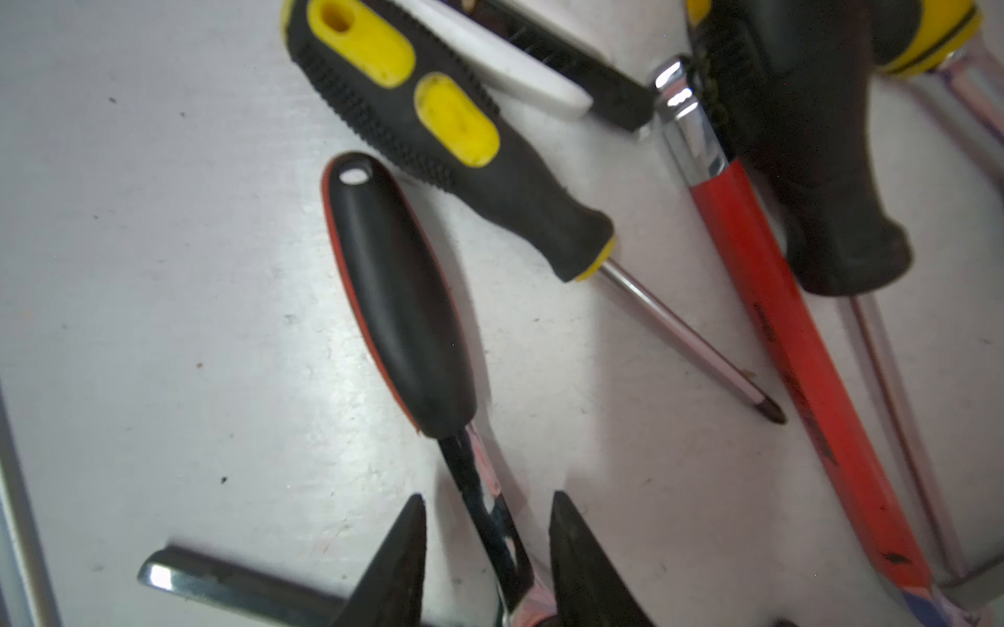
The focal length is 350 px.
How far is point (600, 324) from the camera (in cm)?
10.0
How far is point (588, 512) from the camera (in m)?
0.108
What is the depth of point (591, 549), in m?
0.071
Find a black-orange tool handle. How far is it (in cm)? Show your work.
Position in the image: (392, 277)
Edges: (354, 311), (442, 277)
Apparent span = √((442 - 354)² + (311 - 277)²) = 94 px
Actual span ≈ 2.2 cm
Depth = focal length × actual span / apparent span = 350 × 2.2 / 94 = 8.2 cm
